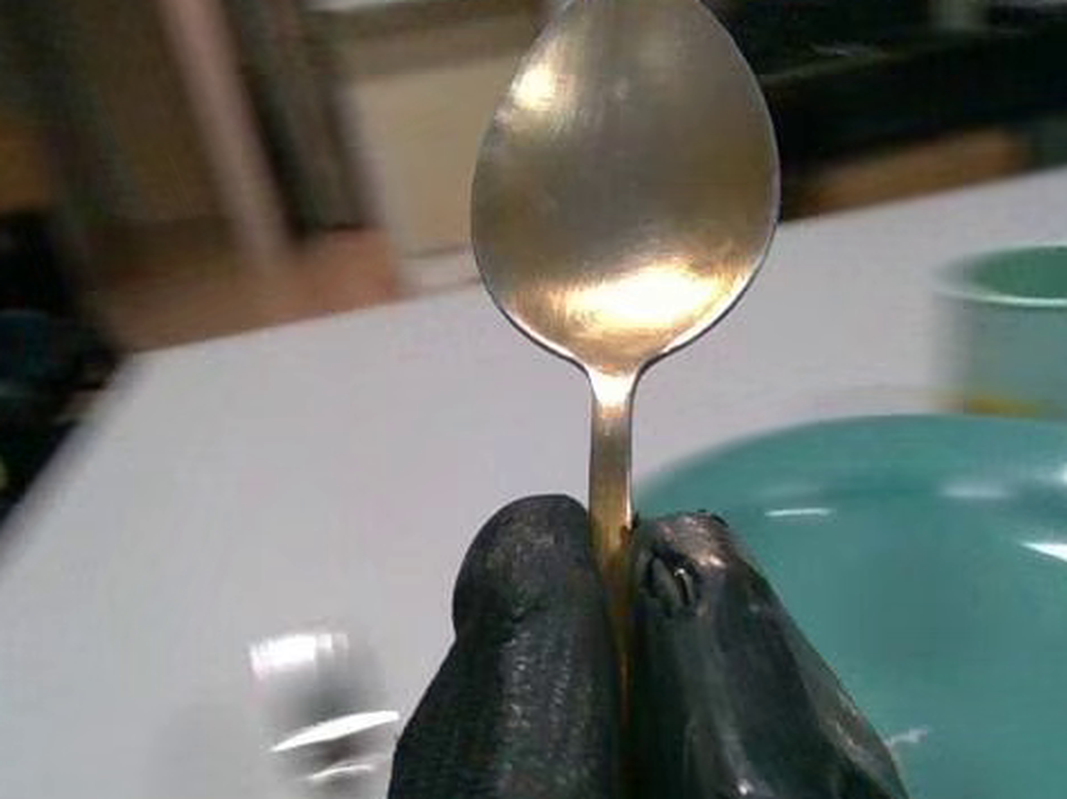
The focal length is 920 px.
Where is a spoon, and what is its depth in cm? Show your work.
Pixel: (621, 165)
Edge pixels: (473, 239), (707, 329)
Size in pixels = sqrt((707 - 473)^2 + (329 - 239)^2) = 251 px
True size ≈ 3.4 cm
Distance = focal length * true size / size in pixels = 920 * 3.4 / 251 = 12.5 cm
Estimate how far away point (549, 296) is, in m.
0.123
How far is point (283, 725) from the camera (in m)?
0.299
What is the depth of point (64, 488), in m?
0.514
